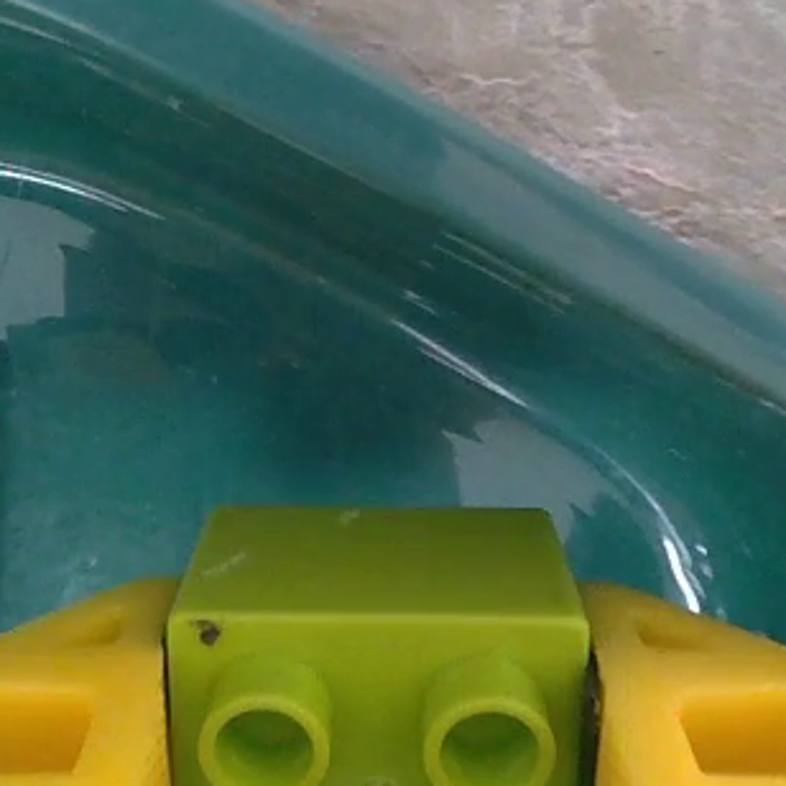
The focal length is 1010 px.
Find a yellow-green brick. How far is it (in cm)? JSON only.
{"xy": [376, 600], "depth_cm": 8.2}
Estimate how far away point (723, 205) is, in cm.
13.2
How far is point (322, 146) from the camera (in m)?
0.117
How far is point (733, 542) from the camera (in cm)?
13.2
